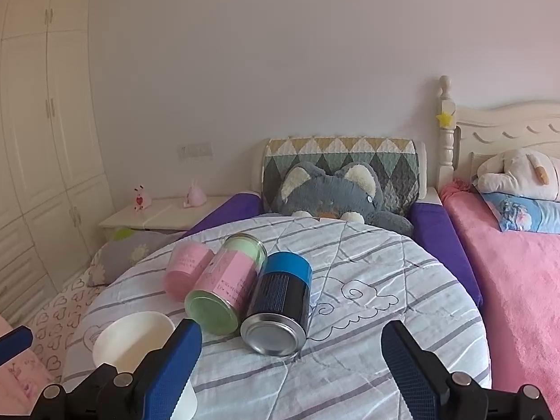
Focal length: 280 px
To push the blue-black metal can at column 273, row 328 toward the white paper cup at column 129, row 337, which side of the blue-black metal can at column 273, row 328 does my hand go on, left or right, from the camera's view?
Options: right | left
right
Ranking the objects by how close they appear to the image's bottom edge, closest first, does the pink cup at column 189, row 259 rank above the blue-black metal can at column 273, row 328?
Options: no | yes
no
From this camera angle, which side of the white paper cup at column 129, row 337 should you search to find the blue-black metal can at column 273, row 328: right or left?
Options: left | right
right
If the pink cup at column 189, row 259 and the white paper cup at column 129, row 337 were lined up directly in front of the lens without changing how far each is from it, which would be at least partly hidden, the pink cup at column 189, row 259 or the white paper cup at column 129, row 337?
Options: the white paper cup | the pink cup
the pink cup
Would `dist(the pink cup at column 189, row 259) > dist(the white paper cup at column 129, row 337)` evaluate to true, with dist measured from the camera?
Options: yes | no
yes
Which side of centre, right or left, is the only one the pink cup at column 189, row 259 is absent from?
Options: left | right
right
